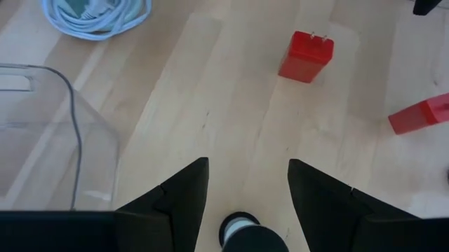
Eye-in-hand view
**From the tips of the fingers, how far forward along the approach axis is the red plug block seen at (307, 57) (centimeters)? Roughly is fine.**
16cm.

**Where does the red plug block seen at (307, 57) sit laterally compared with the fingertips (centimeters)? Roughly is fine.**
8cm right.

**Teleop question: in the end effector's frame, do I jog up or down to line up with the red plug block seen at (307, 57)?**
Up.

